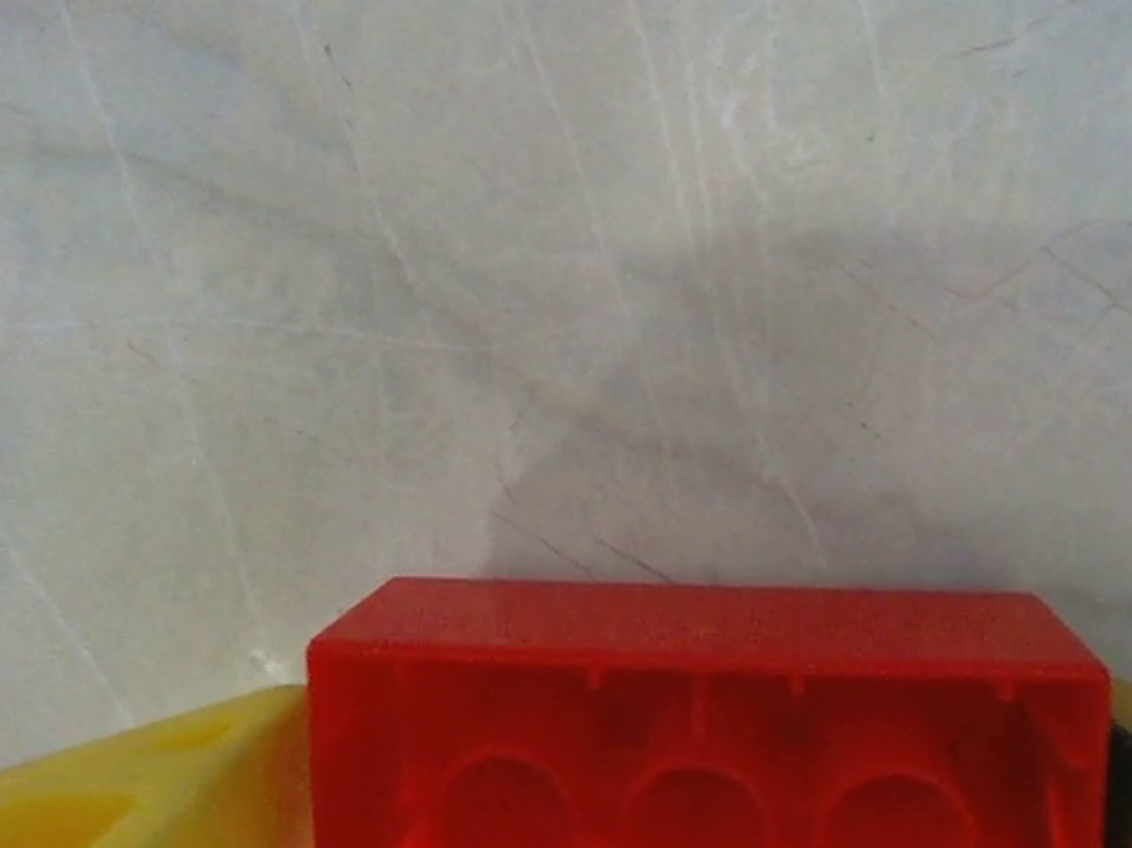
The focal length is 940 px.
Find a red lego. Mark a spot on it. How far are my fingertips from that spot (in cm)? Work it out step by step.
Where the fingertips would meet: pixel (687, 735), depth ≈ 9.3 cm
Red lego: pixel (558, 765), depth ≈ 7.5 cm
Ahead = object depth - fingertip depth = 7.5 - 9.3 = -1.8 cm
Right of the fingertips ≈ -1.1 cm
Down from the fingertips ≈ -0.4 cm
Straight-line distance = √(ahead² + right² + down²) = √((-1.8)² + (-1.1)² + (-0.4)²) = 2.1 cm
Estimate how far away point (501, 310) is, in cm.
9.5
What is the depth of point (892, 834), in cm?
7.3
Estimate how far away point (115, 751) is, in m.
0.075
